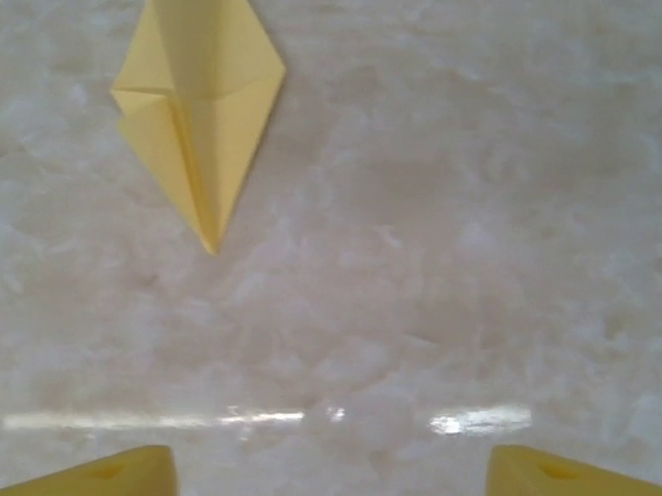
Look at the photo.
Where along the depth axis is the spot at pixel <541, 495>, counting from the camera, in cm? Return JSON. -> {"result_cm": 7}
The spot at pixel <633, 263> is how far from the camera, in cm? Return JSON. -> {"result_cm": 30}
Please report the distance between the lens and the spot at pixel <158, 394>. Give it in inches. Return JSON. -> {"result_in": 11}
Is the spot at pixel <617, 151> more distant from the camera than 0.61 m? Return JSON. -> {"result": false}
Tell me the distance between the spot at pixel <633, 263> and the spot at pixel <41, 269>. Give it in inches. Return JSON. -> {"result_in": 14}
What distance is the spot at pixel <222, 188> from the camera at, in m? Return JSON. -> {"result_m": 0.32}
